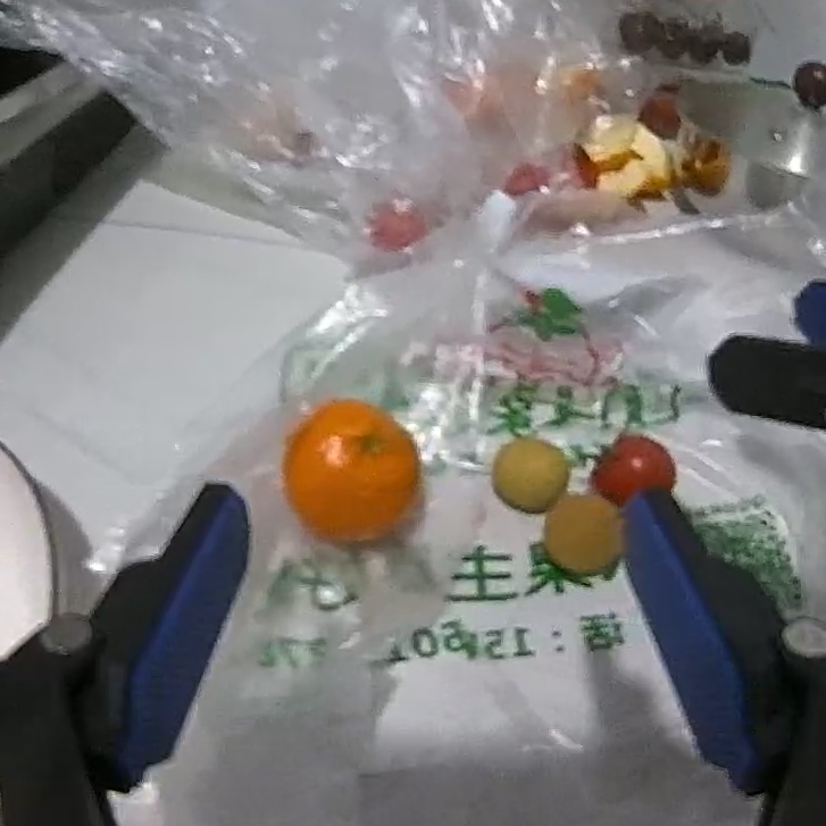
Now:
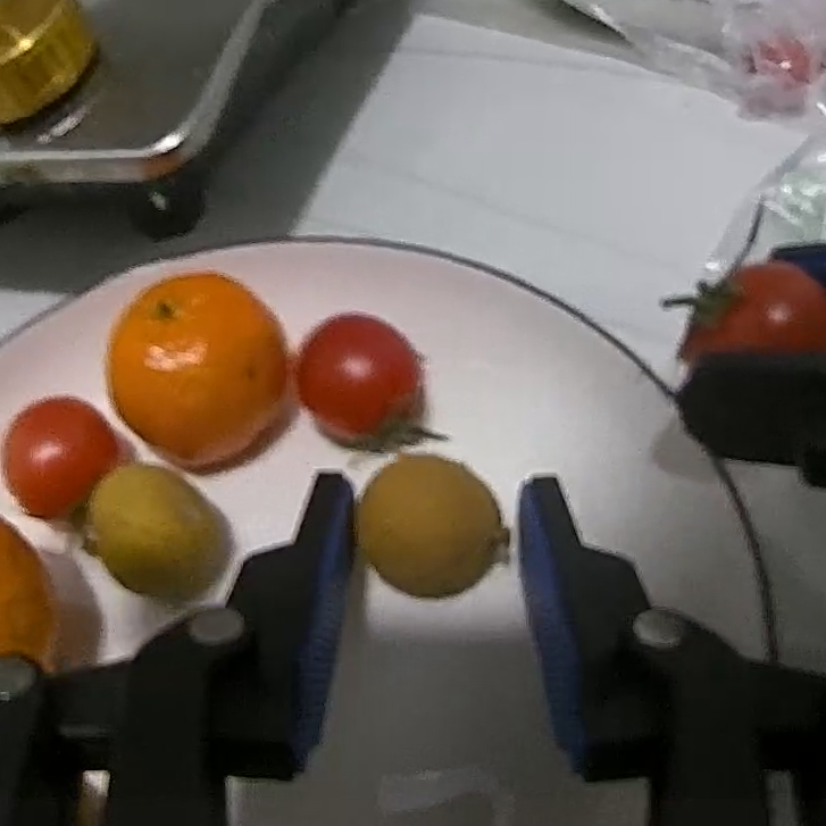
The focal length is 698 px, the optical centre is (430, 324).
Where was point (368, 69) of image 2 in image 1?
[72, 242]
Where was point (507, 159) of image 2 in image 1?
[122, 333]
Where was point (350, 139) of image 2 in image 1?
[29, 311]
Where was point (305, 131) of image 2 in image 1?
[4, 302]
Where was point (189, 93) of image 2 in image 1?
out of view
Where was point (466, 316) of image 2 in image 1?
out of view
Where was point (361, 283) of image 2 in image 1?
out of view
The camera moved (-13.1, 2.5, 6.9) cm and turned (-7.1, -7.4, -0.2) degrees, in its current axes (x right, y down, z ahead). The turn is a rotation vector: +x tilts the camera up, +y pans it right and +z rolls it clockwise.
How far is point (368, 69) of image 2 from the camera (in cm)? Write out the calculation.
In image 1: (72, 242)
Lens distortion: too large to triangulate
Depth by eye ≈ 31.5 cm
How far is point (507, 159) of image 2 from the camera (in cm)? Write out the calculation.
In image 1: (122, 333)
Lens distortion: too large to triangulate
Depth by eye ≈ 24.8 cm
